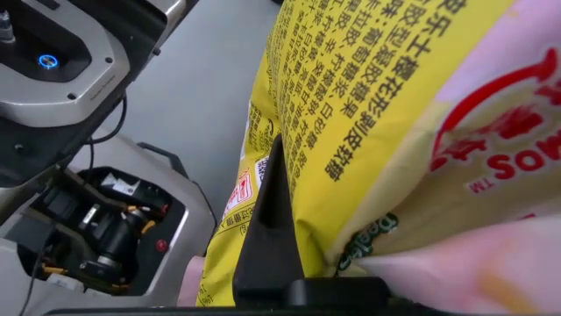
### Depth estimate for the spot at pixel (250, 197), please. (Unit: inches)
4.2 inches.

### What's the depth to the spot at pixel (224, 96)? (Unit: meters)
1.338 meters.

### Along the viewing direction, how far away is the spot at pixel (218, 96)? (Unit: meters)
1.322 meters.

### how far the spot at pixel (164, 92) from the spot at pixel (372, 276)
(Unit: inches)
51.7 inches.

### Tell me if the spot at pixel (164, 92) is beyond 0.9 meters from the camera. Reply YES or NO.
YES.

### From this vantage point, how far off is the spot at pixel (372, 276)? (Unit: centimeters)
6.6 centimeters.

